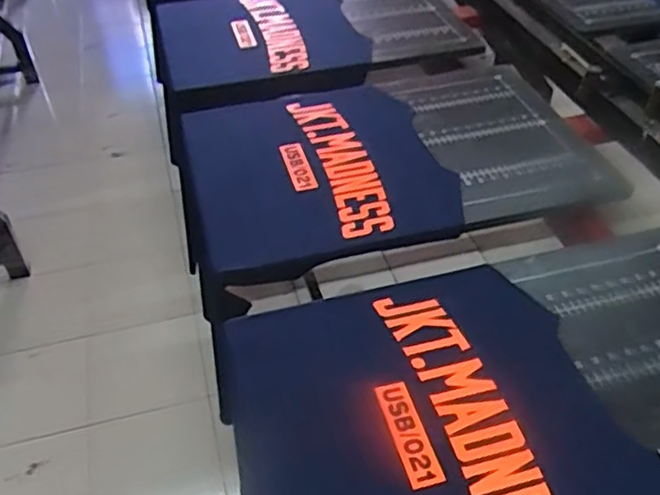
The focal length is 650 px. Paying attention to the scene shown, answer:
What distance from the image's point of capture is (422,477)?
599 mm

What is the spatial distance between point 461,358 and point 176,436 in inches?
40.36

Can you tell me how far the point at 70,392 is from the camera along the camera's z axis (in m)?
1.60

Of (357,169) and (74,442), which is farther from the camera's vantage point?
(74,442)

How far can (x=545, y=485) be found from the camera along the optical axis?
58.7 cm

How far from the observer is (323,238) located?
0.84 m

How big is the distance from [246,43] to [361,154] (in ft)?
1.35

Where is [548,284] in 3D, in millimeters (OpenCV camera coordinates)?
(262, 45, 774)

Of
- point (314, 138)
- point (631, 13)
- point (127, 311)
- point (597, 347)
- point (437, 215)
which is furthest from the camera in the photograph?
point (127, 311)

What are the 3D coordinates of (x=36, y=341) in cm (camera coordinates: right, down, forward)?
(-77.1, 24.7, 170.9)

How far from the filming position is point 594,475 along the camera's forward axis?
0.59 metres

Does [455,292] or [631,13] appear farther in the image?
[631,13]

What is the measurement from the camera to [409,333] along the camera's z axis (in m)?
0.72

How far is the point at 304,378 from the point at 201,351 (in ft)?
3.57

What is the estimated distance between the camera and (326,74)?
116.3cm

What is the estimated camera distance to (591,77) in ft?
3.41

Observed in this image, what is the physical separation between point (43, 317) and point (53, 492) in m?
0.52

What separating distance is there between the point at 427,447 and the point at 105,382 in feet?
3.94

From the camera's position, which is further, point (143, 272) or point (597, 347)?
point (143, 272)

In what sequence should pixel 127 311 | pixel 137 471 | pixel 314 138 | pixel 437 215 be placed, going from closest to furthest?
pixel 437 215 → pixel 314 138 → pixel 137 471 → pixel 127 311

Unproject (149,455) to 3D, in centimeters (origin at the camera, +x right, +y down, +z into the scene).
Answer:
(-42.0, 48.3, 149.9)

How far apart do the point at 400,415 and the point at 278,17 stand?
922mm

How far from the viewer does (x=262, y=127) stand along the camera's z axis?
3.428 feet
